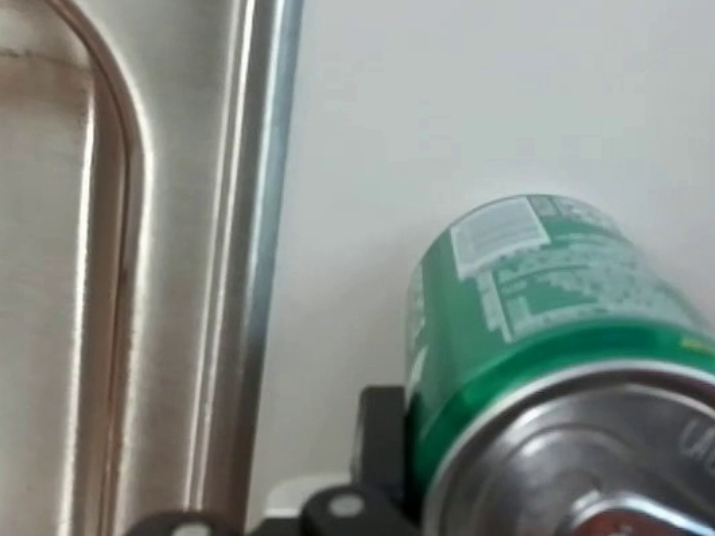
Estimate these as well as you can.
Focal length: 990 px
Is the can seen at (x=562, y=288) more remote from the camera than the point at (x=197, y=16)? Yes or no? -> No
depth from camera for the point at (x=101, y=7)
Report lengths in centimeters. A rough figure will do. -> 23cm
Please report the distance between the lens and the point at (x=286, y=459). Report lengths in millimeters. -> 249mm
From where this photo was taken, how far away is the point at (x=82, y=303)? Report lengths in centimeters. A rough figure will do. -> 26cm
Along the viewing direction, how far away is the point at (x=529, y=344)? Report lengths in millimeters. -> 129mm
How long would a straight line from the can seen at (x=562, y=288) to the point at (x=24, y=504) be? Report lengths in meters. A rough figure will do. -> 0.18m
